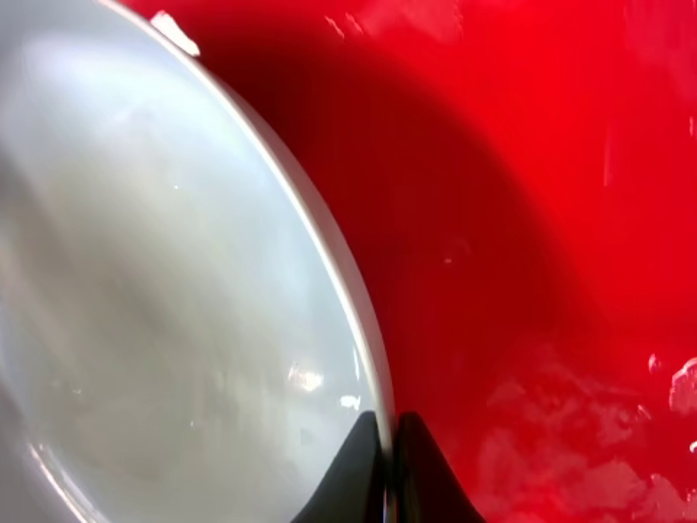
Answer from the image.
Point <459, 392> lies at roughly 12 cm from the camera.
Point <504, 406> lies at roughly 12 cm from the camera.
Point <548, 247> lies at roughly 11 cm from the camera.
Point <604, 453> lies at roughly 11 cm from the camera.
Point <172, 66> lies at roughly 10 cm from the camera.
